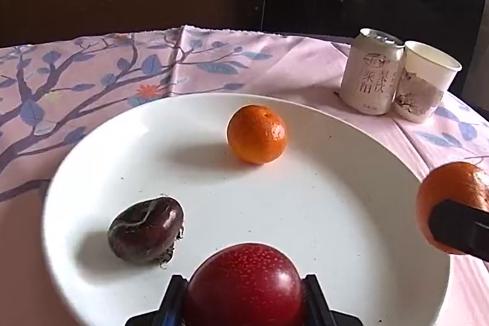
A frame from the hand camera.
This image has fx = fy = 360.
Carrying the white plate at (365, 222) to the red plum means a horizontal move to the left in the frame.
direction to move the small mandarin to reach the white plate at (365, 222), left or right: right
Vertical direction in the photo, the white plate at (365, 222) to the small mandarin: up.
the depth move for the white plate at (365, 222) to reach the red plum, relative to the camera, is closer
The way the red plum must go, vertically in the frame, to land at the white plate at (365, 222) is up.
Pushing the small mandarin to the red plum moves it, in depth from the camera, closer
